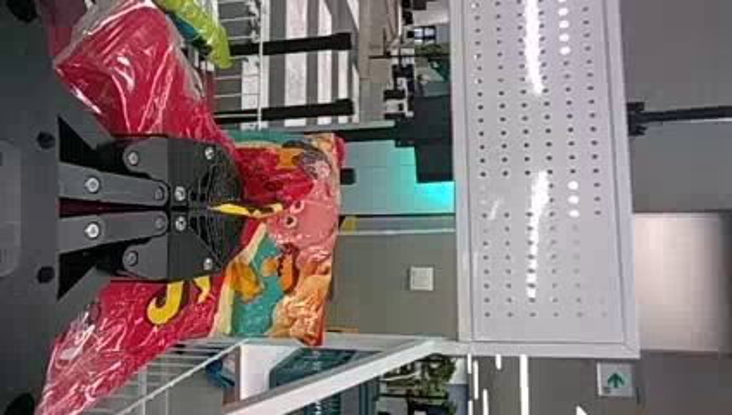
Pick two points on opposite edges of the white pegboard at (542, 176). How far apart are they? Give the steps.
Actual size ≈ 18.0 cm
Edges: (467, 179), (629, 173)
Size in the image = √((629 - 467)² + (179 - 173)²) = 162 px
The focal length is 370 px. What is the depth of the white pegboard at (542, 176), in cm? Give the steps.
Distance = focal length · actual size / size in the image = 370 · 18.0 / 162 = 41.1 cm
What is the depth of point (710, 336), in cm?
165.9
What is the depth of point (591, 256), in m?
0.415
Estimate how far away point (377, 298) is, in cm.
201.7
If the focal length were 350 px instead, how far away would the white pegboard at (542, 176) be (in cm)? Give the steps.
Distance = focal length · actual size / size in the image = 350 · 18.0 / 162 = 38.9 cm
